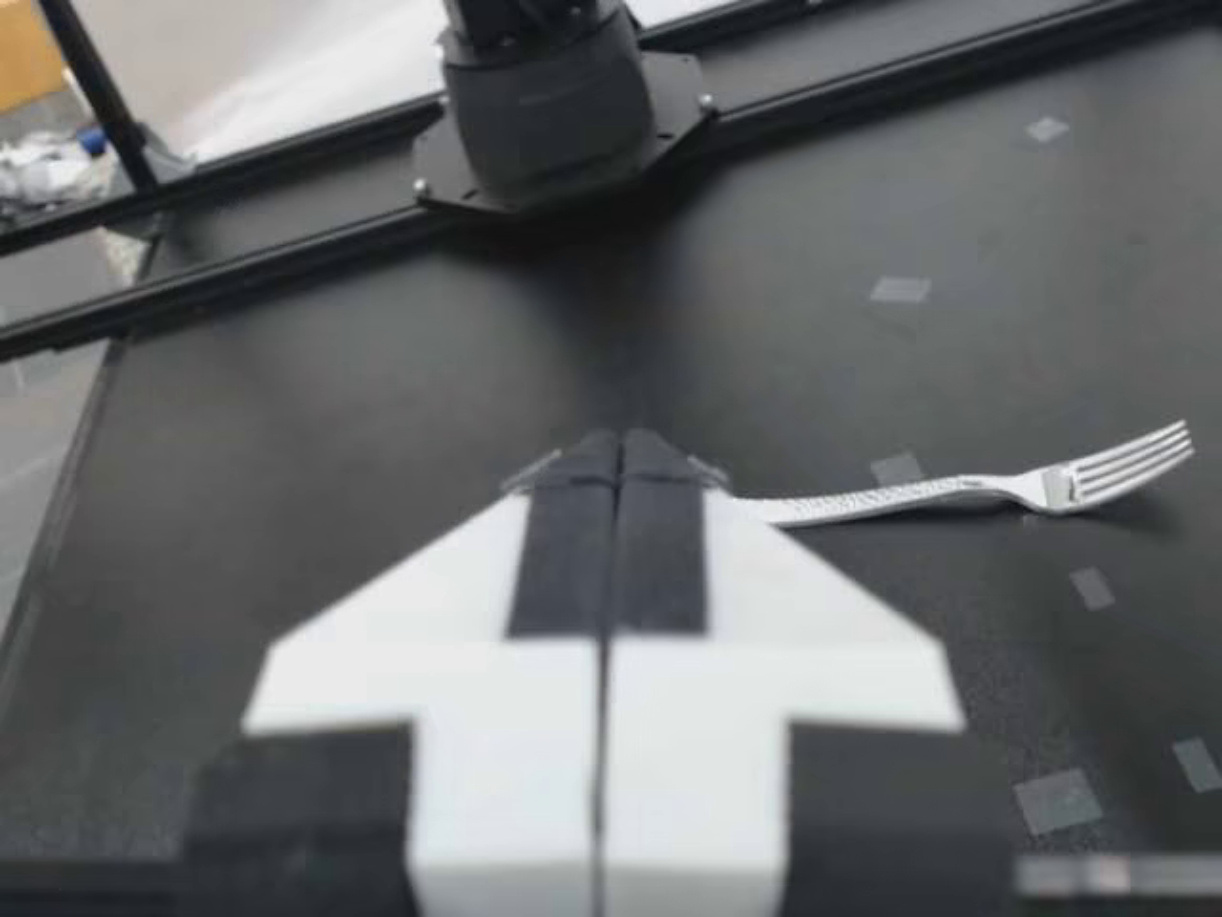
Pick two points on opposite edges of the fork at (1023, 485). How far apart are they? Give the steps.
True size ≈ 15.6 cm
Endpoints: (791, 527), (1191, 455)
Apparent size = √((1191 − 791)² + (527 − 455)²) = 406 px
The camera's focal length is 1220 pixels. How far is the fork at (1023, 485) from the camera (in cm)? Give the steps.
Distance = focal length × true size ÷ apparent size = 1220 × 15.6 ÷ 406 = 46.9 cm
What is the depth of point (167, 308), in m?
0.800
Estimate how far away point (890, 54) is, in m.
0.824
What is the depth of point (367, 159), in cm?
90.7
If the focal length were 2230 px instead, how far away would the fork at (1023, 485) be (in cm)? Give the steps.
Distance = focal length × true size ÷ apparent size = 2230 × 15.6 ÷ 406 = 85.7 cm
